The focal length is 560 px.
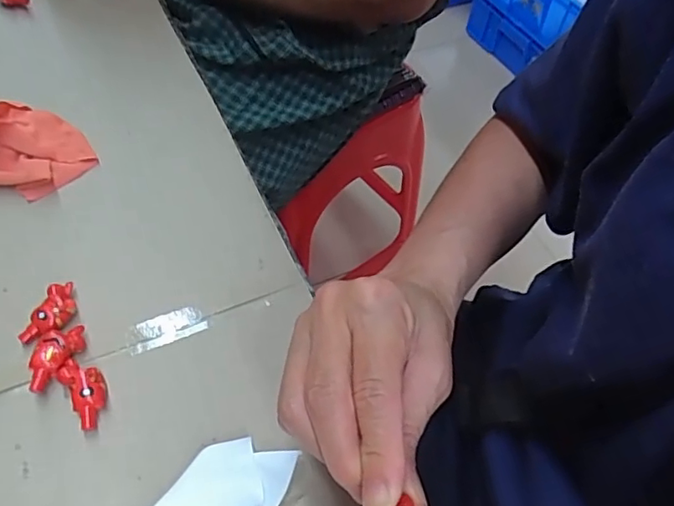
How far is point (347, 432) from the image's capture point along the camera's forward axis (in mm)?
207

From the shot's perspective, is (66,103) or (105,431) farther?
(66,103)

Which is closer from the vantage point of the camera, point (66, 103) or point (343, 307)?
point (343, 307)

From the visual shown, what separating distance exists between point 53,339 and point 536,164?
1.019 feet

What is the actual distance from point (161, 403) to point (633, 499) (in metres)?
0.240

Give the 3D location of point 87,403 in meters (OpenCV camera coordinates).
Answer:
(-0.126, 0.076, 0.280)

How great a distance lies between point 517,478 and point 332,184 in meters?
0.494

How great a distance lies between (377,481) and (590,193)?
0.186 meters

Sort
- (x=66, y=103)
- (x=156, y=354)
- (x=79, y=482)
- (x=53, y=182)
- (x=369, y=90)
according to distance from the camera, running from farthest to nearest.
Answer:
(x=369, y=90)
(x=66, y=103)
(x=53, y=182)
(x=156, y=354)
(x=79, y=482)

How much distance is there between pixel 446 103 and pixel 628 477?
159.9 centimetres

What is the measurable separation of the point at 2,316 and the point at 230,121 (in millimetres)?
314

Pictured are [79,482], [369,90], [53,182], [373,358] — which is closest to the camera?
[373,358]

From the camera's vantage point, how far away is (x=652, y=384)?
0.235 meters

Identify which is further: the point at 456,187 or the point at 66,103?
the point at 66,103

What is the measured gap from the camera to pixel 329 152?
0.675 meters

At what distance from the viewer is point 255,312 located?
0.327 m

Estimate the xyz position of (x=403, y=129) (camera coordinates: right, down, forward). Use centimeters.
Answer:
(9.5, -17.8, 81.3)

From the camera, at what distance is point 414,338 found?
0.238 meters

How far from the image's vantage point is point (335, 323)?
227 millimetres

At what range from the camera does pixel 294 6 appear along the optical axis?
51.5 cm

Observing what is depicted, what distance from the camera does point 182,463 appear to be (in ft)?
0.915

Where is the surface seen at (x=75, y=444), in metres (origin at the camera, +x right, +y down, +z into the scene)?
(-0.131, 0.096, 0.278)

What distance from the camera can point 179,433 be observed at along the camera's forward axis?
0.287 meters
